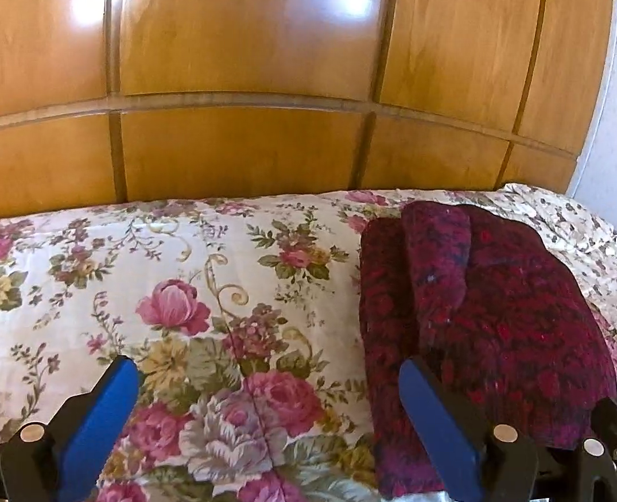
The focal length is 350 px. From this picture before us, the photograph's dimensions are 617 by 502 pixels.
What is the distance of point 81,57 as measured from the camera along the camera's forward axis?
34.6 centimetres

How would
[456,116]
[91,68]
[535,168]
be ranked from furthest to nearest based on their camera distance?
[535,168], [456,116], [91,68]

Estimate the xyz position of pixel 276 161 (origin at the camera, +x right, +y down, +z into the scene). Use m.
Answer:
(-0.049, -0.141, 0.544)

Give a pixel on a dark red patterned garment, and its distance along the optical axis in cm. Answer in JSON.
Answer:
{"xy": [482, 331], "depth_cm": 17.0}

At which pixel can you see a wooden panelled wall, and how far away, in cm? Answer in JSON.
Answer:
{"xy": [213, 55], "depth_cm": 41.6}

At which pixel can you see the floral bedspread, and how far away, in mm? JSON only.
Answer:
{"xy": [178, 319], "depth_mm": 292}

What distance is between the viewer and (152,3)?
1.126 ft

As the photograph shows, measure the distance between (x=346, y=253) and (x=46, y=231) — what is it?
385mm

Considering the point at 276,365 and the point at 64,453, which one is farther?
the point at 276,365

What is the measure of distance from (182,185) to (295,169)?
0.590 feet

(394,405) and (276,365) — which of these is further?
(276,365)

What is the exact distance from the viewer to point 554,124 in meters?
0.696

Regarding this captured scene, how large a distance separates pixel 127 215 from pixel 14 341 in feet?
0.733

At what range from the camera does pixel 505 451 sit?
6.5 cm

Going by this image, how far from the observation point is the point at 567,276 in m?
0.239

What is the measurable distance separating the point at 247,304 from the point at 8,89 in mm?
446

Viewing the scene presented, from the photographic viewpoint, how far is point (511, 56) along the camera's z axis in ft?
1.810

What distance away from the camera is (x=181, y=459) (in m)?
0.191

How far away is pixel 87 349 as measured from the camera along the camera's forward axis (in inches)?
9.71

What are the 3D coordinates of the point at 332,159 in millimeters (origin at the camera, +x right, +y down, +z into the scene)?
(40, -150, 576)
